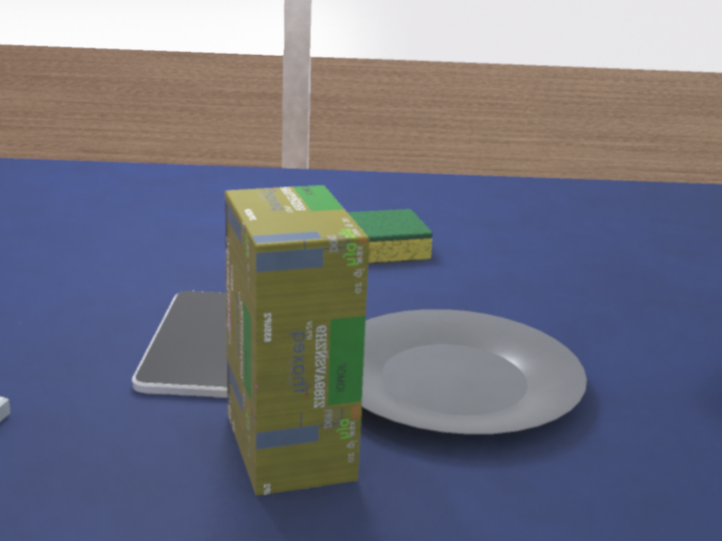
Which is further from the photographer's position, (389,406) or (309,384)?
(389,406)

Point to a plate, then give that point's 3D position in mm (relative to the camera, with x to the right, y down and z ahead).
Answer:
(466, 372), at (75, 72, 705)

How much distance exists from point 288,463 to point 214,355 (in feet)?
0.530

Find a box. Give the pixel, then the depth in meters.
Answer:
[294,336], 0.534 meters

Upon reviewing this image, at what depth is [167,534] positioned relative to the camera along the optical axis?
1.746 ft

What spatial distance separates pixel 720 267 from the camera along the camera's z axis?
3.024ft

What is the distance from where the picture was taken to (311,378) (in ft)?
1.796

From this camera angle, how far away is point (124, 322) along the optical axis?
766 mm

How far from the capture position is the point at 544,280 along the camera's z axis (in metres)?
0.875

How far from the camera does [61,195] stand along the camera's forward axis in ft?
3.388

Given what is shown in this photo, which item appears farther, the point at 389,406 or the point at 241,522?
the point at 389,406

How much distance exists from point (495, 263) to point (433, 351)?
0.654 ft

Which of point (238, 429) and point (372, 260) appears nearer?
point (238, 429)

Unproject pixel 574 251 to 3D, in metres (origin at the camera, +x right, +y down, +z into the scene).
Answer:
(0.203, -0.018, 0.945)

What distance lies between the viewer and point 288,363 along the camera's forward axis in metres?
0.539

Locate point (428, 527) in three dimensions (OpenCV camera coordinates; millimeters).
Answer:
(37, 141, 547)

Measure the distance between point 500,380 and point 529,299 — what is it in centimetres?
15.7

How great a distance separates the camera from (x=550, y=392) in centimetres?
66.9

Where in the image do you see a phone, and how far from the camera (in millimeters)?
[187,349], 711 millimeters

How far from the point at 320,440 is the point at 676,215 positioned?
62.6 centimetres
